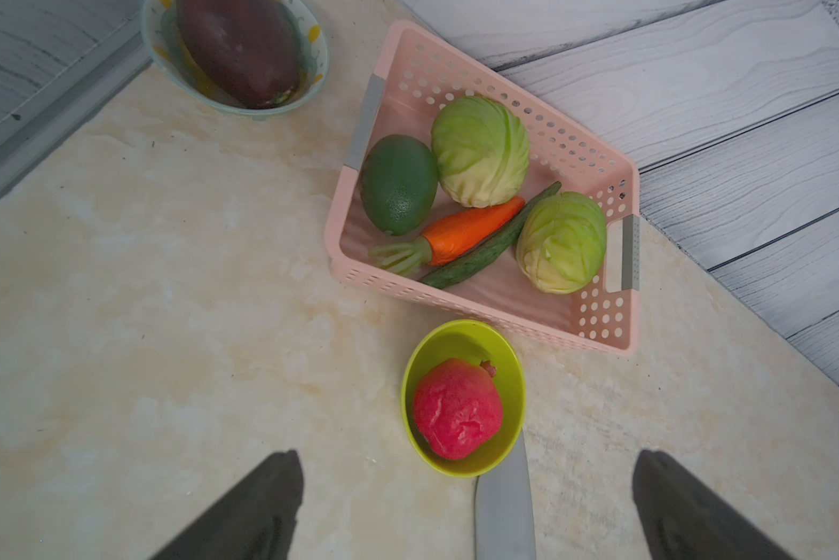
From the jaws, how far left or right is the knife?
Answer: Right 4.4 cm.
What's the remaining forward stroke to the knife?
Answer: 12.5 cm.
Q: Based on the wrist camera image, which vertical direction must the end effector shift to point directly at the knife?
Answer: Down.
